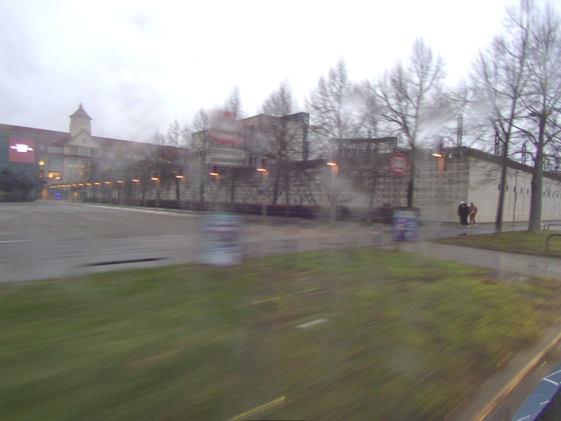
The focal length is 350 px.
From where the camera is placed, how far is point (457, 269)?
7646 mm

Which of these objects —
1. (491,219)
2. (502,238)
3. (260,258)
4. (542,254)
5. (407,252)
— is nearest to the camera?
(260,258)

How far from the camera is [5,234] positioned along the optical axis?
10935mm

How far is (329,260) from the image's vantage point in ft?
26.5

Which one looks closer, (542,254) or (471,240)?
(542,254)

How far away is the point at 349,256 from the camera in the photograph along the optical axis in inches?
346

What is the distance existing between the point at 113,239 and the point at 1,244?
2.65 m

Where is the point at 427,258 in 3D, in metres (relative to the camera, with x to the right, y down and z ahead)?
(3.73, 1.17, 8.90)

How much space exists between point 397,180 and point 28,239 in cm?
3103

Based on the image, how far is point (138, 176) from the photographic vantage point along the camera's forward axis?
132ft

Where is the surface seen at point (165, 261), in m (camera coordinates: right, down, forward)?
(-2.55, 1.07, 7.67)

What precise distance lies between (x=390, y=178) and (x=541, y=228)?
14913 millimetres

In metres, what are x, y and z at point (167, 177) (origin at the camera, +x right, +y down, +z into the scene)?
(-17.30, -4.82, 53.00)

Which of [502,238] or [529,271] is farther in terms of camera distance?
[502,238]

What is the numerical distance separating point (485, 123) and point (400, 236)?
1018cm

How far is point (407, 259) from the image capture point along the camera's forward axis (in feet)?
28.9

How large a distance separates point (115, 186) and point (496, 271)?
212ft

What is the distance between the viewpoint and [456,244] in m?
12.6

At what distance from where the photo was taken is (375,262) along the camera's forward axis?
822 cm

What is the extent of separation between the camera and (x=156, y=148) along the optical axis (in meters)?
50.4

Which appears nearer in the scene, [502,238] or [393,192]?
[502,238]

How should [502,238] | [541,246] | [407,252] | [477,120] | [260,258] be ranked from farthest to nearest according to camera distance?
1. [477,120]
2. [502,238]
3. [541,246]
4. [407,252]
5. [260,258]

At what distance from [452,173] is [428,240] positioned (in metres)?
19.4
